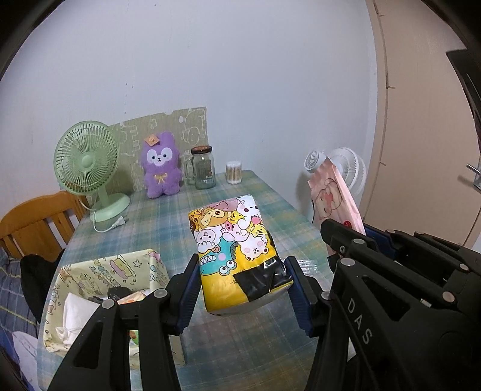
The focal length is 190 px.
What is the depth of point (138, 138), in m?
0.562
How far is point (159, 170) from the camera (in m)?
0.557
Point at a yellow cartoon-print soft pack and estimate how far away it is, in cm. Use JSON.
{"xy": [229, 232], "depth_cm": 11.3}
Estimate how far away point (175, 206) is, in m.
0.540
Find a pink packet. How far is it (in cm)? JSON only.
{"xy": [331, 196], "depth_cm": 13.3}
